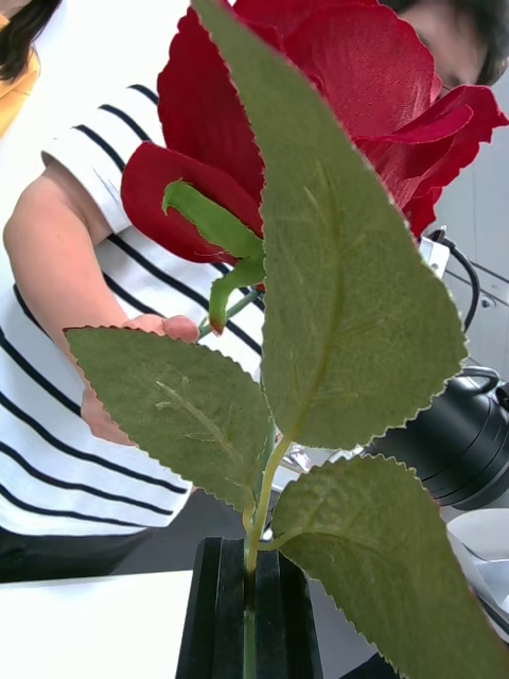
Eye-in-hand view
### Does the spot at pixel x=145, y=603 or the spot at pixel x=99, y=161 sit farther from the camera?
the spot at pixel x=145, y=603

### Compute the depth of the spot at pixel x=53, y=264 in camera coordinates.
about 41.0 cm

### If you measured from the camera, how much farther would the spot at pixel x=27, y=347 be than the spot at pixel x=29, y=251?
about 8.4 cm

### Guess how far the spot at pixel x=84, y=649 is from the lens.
about 51.9 cm

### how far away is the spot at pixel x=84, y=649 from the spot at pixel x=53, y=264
about 47.9 cm

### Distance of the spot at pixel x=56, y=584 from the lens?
about 56.5 cm

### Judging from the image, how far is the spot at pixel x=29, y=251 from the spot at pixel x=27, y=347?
about 13.7 cm

